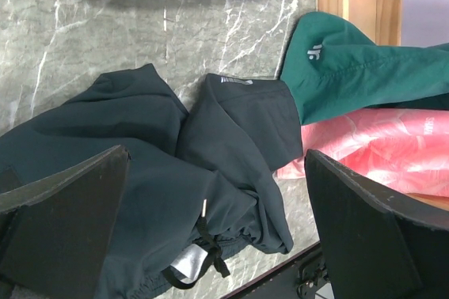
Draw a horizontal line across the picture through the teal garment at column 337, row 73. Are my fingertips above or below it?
below
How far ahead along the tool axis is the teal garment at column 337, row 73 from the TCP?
21.9 cm
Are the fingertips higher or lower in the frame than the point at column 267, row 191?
higher
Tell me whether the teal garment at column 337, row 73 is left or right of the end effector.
right
